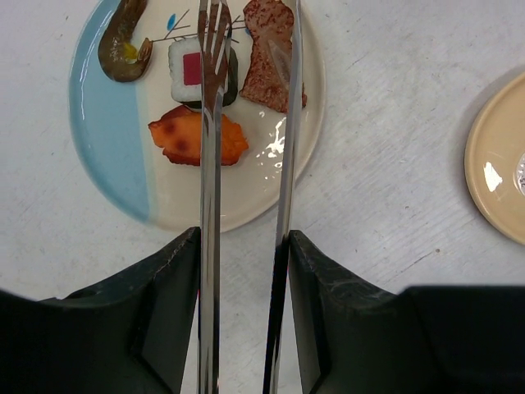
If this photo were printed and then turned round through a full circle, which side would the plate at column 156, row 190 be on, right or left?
Left.

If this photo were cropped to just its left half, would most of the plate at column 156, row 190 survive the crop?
Yes.

